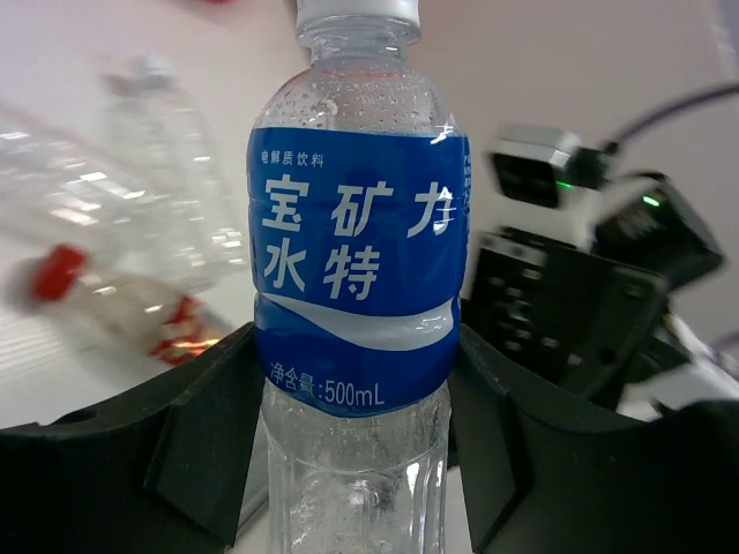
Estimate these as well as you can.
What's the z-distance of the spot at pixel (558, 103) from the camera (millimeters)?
691 millimeters
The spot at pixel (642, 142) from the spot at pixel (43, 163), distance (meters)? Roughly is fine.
0.73 meters
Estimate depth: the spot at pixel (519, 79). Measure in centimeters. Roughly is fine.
71 centimeters
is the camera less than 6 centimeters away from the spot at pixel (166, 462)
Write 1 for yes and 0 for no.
0
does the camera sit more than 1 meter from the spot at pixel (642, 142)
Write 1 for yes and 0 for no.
0
